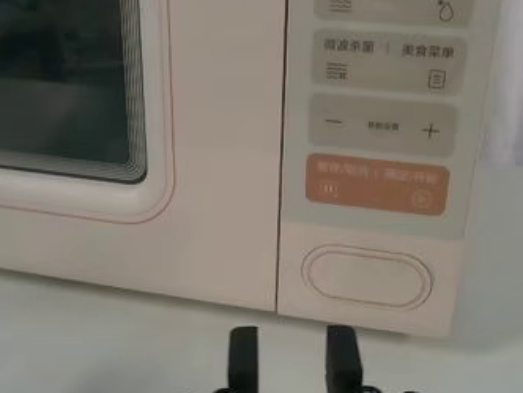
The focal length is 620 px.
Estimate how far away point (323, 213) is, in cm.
27.0
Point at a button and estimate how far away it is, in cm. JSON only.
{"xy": [391, 280], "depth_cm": 27.6}
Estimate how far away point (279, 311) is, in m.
0.296
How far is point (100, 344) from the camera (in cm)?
29.5
